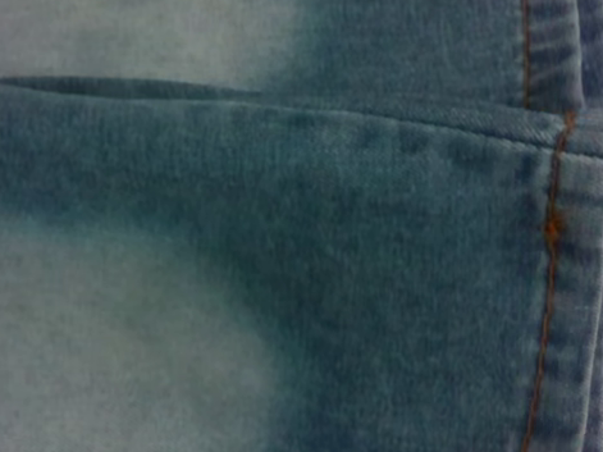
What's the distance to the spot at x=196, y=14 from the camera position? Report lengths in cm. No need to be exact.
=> 27 cm.
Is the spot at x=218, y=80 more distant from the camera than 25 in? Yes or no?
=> No.
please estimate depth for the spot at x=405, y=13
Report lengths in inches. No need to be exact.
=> 10 in.
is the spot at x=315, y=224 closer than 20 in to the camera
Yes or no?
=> Yes.
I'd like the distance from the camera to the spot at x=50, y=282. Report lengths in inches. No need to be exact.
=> 10 in.
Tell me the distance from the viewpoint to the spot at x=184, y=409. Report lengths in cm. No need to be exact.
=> 23 cm.
